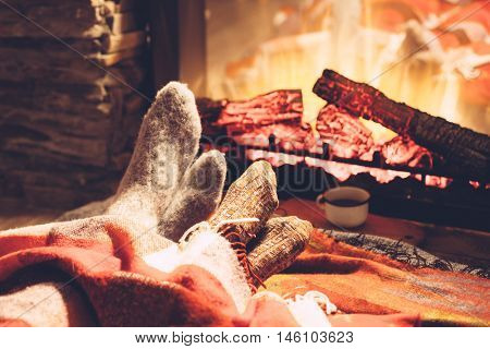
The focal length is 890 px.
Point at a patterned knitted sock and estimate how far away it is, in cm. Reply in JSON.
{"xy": [249, 200], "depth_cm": 149.9}
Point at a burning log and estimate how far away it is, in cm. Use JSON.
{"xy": [262, 110], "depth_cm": 190.8}
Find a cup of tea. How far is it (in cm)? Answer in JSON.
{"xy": [345, 205], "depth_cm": 176.7}
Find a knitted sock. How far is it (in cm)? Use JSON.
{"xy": [159, 156], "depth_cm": 166.3}
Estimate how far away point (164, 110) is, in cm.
169.1
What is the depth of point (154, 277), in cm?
128.1
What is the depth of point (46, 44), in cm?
202.0
